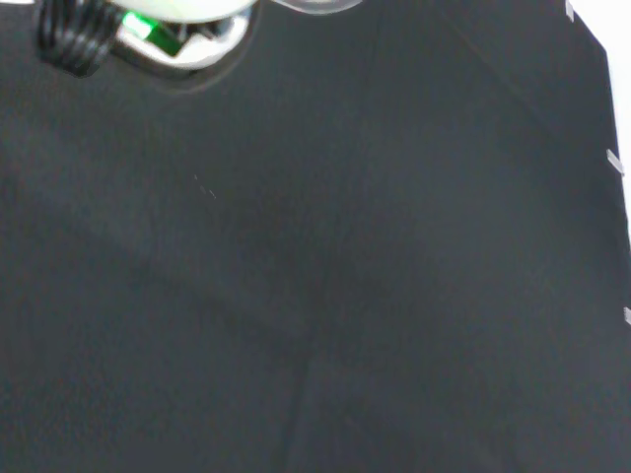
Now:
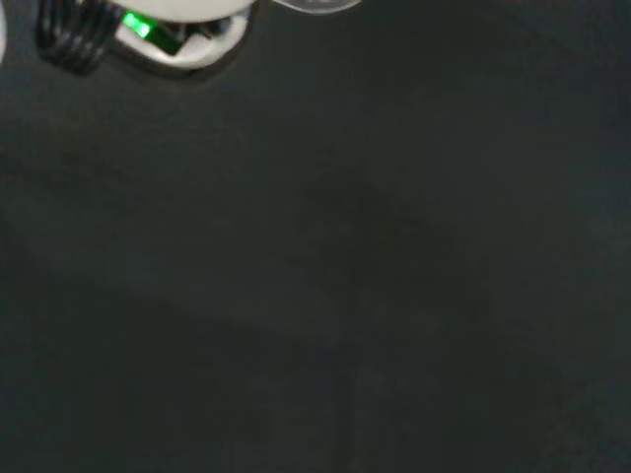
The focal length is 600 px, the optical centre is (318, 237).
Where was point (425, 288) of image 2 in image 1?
[382, 294]
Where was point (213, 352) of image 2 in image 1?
[183, 317]
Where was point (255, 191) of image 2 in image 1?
[243, 168]
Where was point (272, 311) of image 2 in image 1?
[244, 288]
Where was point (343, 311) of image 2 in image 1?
[308, 302]
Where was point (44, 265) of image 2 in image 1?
[28, 194]
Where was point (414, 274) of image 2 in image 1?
[374, 279]
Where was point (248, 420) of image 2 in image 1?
[209, 390]
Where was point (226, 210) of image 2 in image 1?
[213, 180]
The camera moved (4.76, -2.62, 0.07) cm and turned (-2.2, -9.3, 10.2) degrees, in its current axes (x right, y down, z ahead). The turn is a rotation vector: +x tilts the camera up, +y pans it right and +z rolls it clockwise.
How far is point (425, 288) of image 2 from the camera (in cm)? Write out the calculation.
In image 1: (382, 294)
Lens distortion: small
Without the rotation = (382, 294) rotated by (2.2, 9.3, -10.2) degrees = (490, 251)
Parallax in x = 490 - 425 = 65 px
Pixels from centre = 490 - 318 = 172 px
Depth = (focal length * move right - pixels from centre * move ahead) / parallax = (600 * 4.76 - 172 * 0.07) / 65 = (2856 - 12.04) / 65 = 2843.96 / 65 = 43.8 cm
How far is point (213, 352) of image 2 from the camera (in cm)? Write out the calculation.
In image 1: (183, 317)
Lens distortion: small
Without the rotation = (183, 317) rotated by (2.2, 9.3, -10.2) degrees = (296, 306)
Parallax in x = 296 - 213 = 83 px
Pixels from centre = 296 - 318 = -22 px
Depth = (focal length * move right - pixels from centre * move ahead) / parallax = (600 * 4.76 - (-22) * 0.07) / 83 = (2856 - (-1.54)) / 83 = 2857.54 / 83 = 34.4 cm
